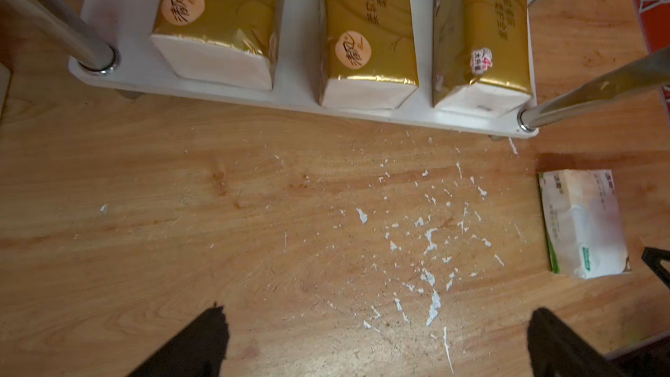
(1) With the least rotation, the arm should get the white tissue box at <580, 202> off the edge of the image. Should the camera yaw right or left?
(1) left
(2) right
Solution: (1)
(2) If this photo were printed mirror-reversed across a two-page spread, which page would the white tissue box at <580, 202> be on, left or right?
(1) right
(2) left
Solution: (2)
